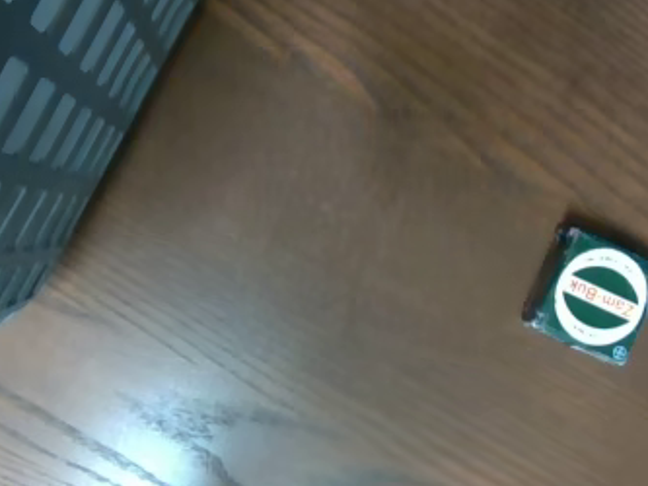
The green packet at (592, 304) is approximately 6.4 cm in width.
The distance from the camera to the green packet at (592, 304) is 36.3 cm.
